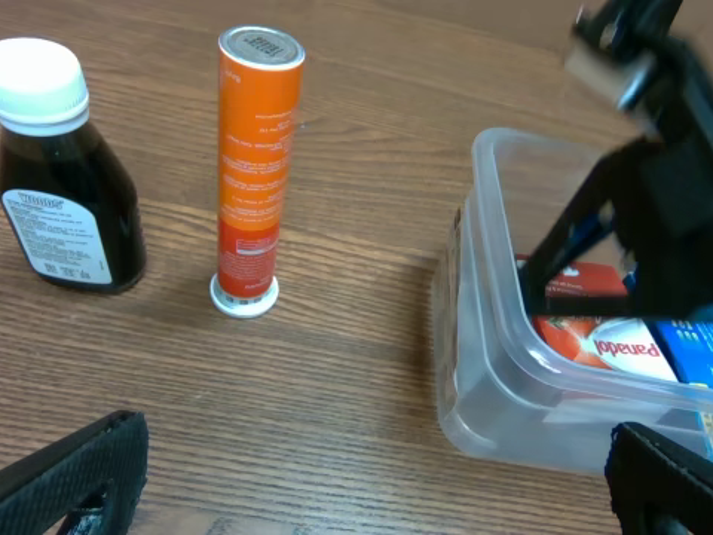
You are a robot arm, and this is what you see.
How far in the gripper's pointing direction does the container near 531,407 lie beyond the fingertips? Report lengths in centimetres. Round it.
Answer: 5cm along the approach axis.
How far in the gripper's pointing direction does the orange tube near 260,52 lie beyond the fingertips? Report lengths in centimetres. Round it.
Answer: 10cm along the approach axis.
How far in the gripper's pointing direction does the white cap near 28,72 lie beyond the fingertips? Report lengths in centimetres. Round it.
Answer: 10cm along the approach axis.
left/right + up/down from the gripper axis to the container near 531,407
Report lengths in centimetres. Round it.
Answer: The alignment correction needed for the container near 531,407 in the gripper's own frame is 5cm to the right and 4cm down.
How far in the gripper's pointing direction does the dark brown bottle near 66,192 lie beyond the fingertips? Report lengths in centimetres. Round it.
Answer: 11cm along the approach axis.
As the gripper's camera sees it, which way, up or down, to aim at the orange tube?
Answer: It has to go up to point at the orange tube.
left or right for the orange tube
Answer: For the orange tube, it's left.
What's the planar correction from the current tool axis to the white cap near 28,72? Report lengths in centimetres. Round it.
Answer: The sideways and vertical offset from the gripper's axis to the white cap near 28,72 is 11cm to the left and 6cm up.
